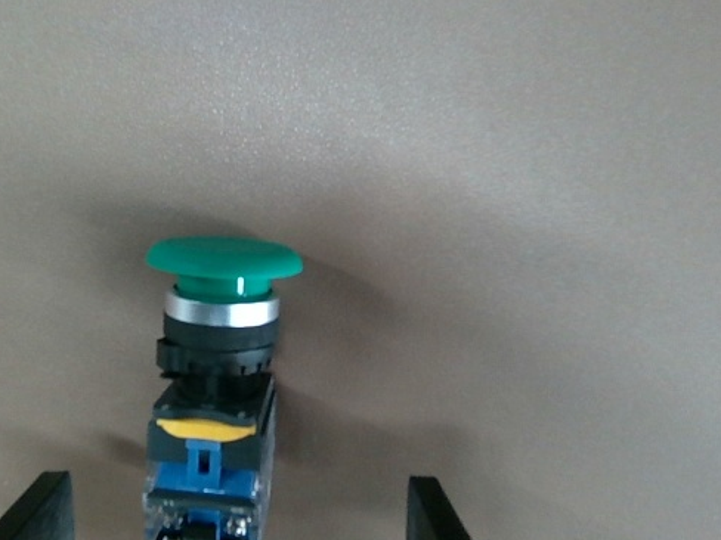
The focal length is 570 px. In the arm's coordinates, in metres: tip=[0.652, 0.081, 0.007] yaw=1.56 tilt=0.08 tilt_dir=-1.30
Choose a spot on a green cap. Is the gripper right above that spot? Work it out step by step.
Green cap: at (217, 269)
Going straight down, the gripper lands at: (245, 490)
Gap right in the image ≈ -0.002 m
Gap up in the image ≈ 0.066 m
Image right, in the arm's axes = (cos(yaw), sin(yaw)) = (cos(1.56), sin(1.56)) = (0.011, 1.000)
Image up, in the arm's axes = (-sin(yaw), cos(yaw)) = (-1.000, 0.011)
Move = gap right * image right + gap up * image up = -0.002 * (0.011, 1.000) + 0.066 * (-1.000, 0.011) = (-0.066, -0.001) m
New position = tip + move = (0.652, 0.081) + (-0.066, -0.001) = (0.586, 0.080) m
Distance to move = sqrt((-0.066)^2 + (-0.001)^2) = 0.066 m
Lined up (within 0.02 m)? 0.066 >= 0.02, so no
